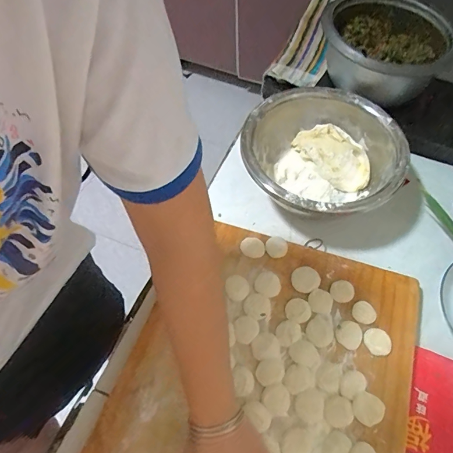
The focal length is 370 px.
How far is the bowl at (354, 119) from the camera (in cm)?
65.7
